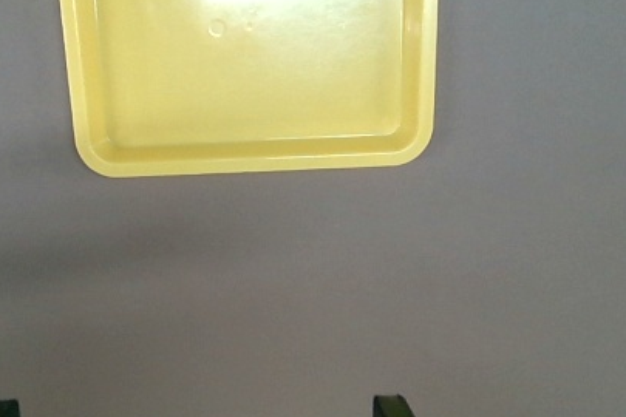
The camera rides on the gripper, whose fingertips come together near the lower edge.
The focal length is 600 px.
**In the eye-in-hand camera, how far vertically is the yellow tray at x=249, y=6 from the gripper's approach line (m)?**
0.183 up

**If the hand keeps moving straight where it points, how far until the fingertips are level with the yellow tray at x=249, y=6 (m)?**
0.408

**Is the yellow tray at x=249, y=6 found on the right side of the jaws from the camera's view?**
yep

